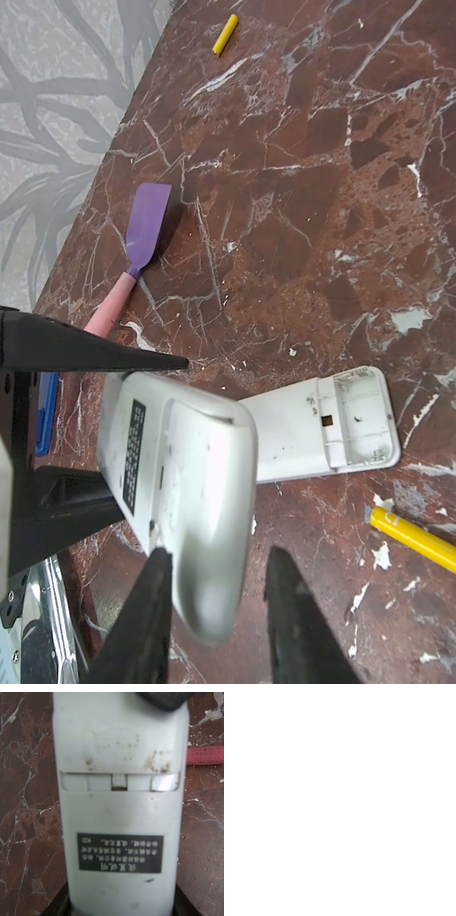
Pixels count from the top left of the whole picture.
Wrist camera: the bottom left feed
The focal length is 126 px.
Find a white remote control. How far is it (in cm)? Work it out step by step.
Pixel: (119, 808)
Endpoints: (60, 804), (182, 804)
Apparent size = 182 - 60 = 122 px
Physical size ≈ 5.2 cm
Depth = focal length · physical size / apparent size = 126 · 5.2 / 122 = 5.4 cm
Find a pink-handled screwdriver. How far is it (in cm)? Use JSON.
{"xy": [209, 755], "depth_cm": 15.7}
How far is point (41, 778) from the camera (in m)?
0.254
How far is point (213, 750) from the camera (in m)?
0.155
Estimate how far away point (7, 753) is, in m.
0.292
